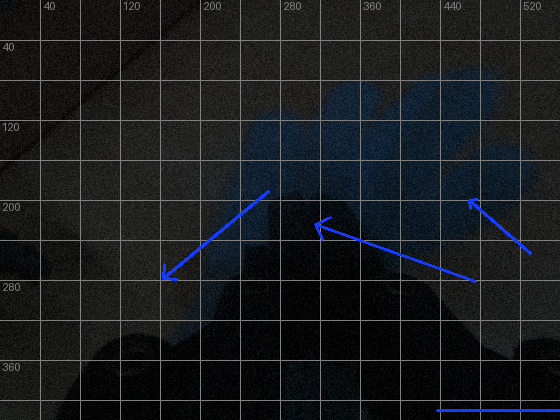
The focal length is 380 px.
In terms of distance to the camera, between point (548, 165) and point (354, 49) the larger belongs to point (354, 49).
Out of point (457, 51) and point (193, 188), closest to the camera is point (193, 188).
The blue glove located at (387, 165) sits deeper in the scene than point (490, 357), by 13.0 centimeters.
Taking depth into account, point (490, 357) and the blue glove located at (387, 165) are 13.9 centimeters apart.
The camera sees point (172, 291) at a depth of 18.4 centimeters.
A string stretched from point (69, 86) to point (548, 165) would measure 28.3 centimeters.
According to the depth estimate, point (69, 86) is 23.6 centimeters from the camera.
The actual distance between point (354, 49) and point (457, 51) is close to 6.6 centimeters.
